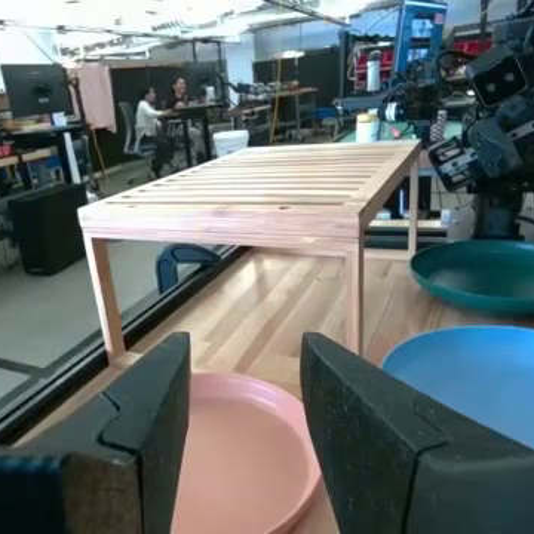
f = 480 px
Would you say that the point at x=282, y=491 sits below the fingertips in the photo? Yes.
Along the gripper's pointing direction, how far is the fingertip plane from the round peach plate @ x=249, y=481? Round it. 7 inches more.
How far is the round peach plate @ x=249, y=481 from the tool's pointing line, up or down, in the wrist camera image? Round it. I'd say 8 inches down.
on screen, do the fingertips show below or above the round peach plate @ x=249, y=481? The fingertips appear above the round peach plate @ x=249, y=481 in the picture.
